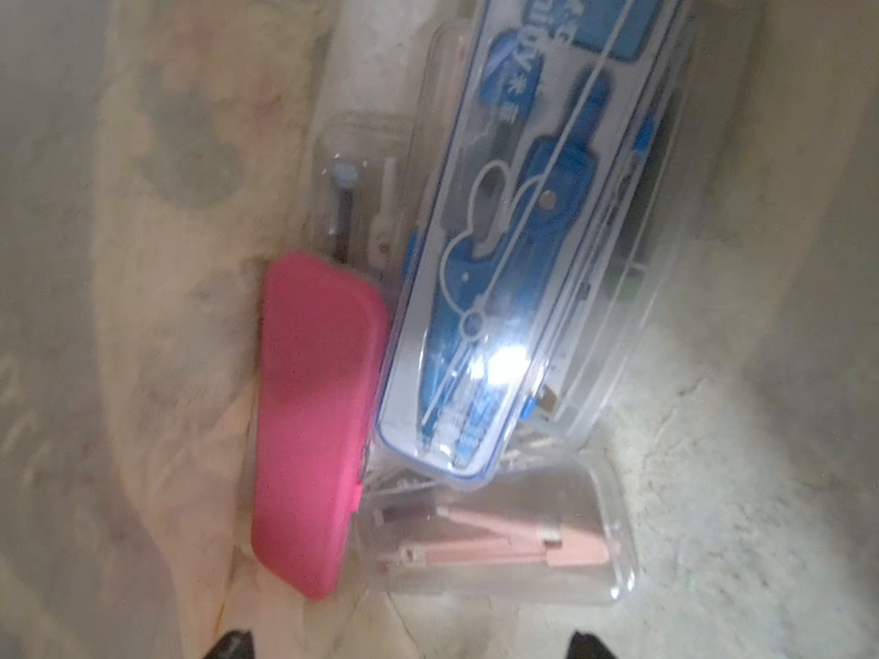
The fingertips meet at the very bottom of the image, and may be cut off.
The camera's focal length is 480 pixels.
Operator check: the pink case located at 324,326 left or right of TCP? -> left
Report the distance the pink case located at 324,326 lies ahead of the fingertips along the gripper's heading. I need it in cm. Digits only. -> 10.1
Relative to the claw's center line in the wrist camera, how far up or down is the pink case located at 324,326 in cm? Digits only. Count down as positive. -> -2.6
